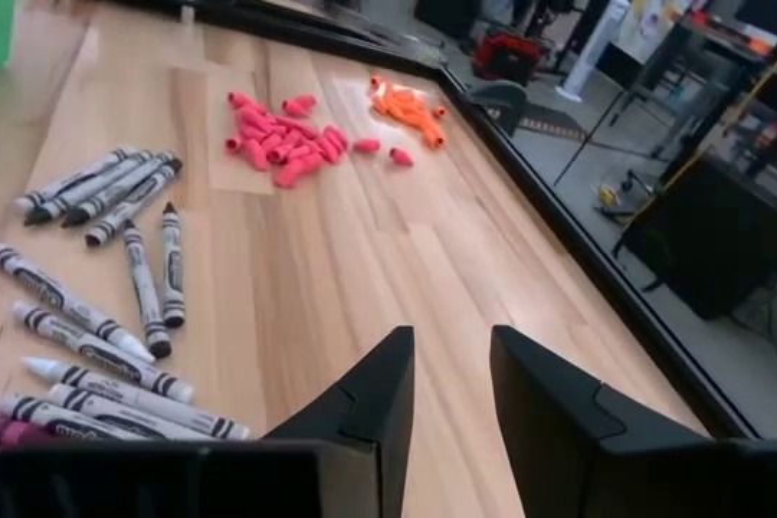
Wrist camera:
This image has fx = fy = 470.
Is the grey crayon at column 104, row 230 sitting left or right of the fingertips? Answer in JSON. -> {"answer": "left"}
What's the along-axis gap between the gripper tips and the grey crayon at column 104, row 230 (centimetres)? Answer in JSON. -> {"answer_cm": 13.3}
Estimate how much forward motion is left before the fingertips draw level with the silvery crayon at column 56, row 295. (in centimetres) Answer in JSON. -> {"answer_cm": 8.8}
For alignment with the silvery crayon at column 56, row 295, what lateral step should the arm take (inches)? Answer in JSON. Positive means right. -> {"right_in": -6.6}
